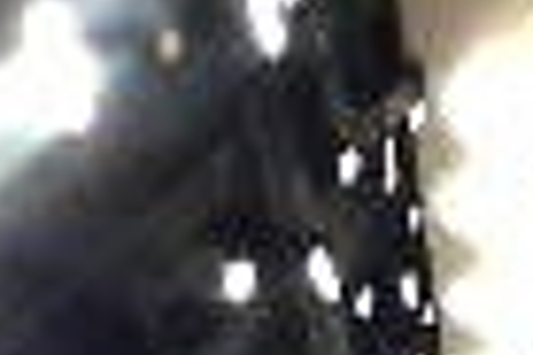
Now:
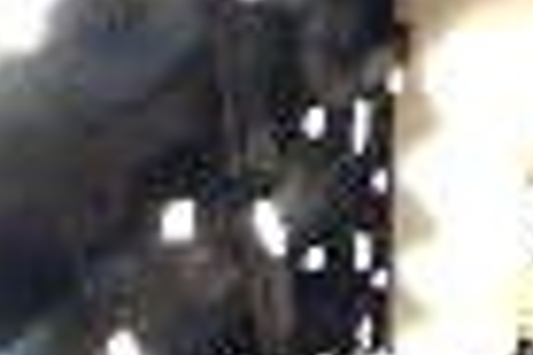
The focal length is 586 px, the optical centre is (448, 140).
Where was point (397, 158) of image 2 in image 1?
[428, 194]
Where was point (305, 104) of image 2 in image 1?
[336, 153]
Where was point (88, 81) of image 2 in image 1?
[137, 152]
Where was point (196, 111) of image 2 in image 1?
[238, 173]
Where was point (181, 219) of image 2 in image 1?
[241, 279]
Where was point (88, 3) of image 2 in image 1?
[128, 76]
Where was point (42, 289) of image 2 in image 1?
out of view
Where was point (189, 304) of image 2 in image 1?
out of view
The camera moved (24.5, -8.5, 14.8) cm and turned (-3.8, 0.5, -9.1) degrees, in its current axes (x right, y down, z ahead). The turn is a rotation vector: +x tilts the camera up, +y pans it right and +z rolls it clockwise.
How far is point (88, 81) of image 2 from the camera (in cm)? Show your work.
Same point in image 1: (137, 152)
Lens distortion: too large to triangulate
Estimated depth ≈ 316.6 cm
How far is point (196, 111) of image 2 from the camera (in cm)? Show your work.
Same point in image 1: (238, 173)
Lens distortion: too large to triangulate
Estimated depth ≈ 400.1 cm
